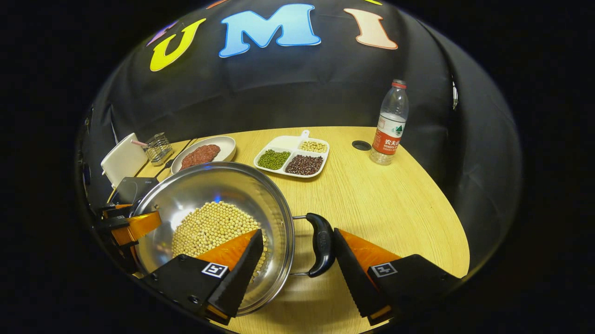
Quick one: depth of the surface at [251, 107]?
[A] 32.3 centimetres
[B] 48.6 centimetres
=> [B] 48.6 centimetres
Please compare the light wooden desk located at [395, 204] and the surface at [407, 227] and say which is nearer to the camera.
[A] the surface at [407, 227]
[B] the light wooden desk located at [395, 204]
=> [A] the surface at [407, 227]
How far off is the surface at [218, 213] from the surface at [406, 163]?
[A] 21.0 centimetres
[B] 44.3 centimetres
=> [B] 44.3 centimetres
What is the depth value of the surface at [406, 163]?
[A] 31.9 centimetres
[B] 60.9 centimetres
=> [A] 31.9 centimetres
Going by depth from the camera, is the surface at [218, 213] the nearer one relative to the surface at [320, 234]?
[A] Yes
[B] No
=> [B] No
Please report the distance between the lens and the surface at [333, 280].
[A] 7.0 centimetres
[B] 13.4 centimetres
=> [B] 13.4 centimetres
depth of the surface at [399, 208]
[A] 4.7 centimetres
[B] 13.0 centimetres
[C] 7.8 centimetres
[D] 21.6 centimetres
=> [D] 21.6 centimetres
